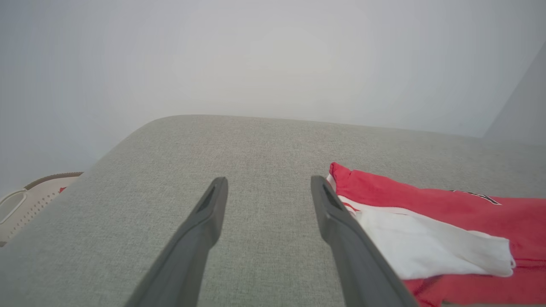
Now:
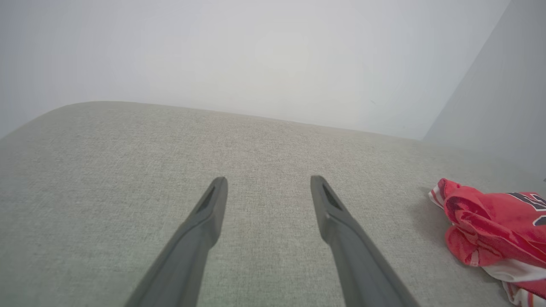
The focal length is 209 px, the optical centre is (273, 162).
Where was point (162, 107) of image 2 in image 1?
[232, 117]
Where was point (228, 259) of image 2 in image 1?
[313, 237]
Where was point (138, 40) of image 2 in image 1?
[206, 61]
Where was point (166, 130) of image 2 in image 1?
[241, 136]
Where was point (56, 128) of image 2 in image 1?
[157, 138]
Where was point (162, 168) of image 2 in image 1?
[247, 167]
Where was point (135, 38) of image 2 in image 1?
[204, 60]
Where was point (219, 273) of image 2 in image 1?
[308, 247]
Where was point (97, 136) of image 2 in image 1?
[191, 143]
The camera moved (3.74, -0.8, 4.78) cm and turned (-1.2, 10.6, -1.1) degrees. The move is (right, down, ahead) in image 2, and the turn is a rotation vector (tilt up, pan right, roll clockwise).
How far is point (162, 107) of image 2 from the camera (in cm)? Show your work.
Same point in image 1: (232, 117)
Lens distortion: small
With the camera's turn undone = (232, 117) rotated by (1.2, -10.6, 1.1) degrees = (191, 109)
Parallax in x = 191 - 162 = 29 px
Pixels from centre = 191 - 273 = -82 px
Depth = (focal length · move right - pixels from centre · move ahead) / parallax = (209 · 3.74 - (-82) · 4.78) / 29 = (781.66 - (-391.96)) / 29 = 1173.62 / 29 = 40.5 cm
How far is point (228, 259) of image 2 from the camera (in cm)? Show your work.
Same point in image 1: (313, 237)
Lens distortion: small
With the camera's turn undone = (313, 237) rotated by (1.2, -10.6, 1.1) degrees = (272, 231)
Parallax in x = 272 - 228 = 44 px
Pixels from centre = 272 - 273 = -1 px
Depth = (focal length · move right - pixels from centre · move ahead) / parallax = (209 · 3.74 - (-1) · 4.78) / 44 = (781.66 - (-4.78)) / 44 = 786.44 / 44 = 17.9 cm
